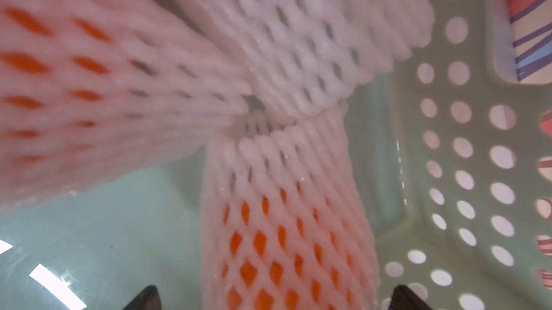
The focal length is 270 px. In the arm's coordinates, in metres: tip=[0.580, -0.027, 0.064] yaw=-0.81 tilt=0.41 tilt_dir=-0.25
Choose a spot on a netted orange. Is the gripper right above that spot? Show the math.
Netted orange: pixel (289, 268)
Going straight down, the gripper lands at: (275, 302)
Offset right in the image ≈ -0.001 m
Offset up in the image ≈ 0.024 m
Image right, in the arm's axes = (cos(yaw), sin(yaw)) = (cos(-0.81), sin(-0.81)) = (0.689, -0.724)
Image up, in the arm's axes = (-sin(yaw), cos(yaw)) = (0.724, 0.689)
Move = offset right × image right + offset up × image up = -0.001 × (0.689, -0.724) + 0.024 × (0.724, 0.689) = (0.017, 0.017) m
Target = tip + move = (0.580, -0.027) + (0.017, 0.017) = (0.597, -0.010) m
Distance to move = √(0.017² + 0.017²) = 0.024 m
Lined up (within 0.02 m)? 0.024 ≥ 0.02, so no
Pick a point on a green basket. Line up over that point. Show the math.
Green basket: pixel (471, 172)
Going straight down, the gripper lands at: (275, 302)
Offset right in the image ≈ 0.090 m
Offset up in the image ≈ 0.035 m
Image right, in the arm's axes = (cos(yaw), sin(yaw)) = (cos(-0.81), sin(-0.81)) = (0.689, -0.724)
Image up, in the arm's axes = (-sin(yaw), cos(yaw)) = (0.724, 0.689)
Move = offset right × image right + offset up × image up = 0.090 × (0.689, -0.724) + 0.035 × (0.724, 0.689) = (0.087, -0.041) m
Target = tip + move = (0.580, -0.027) + (0.087, -0.041) = (0.667, -0.068) m
Distance to move = √(0.087² + (-0.041)²) = 0.096 m
Lined up already (within 0.02 m)? 0.096 ≥ 0.02, so no
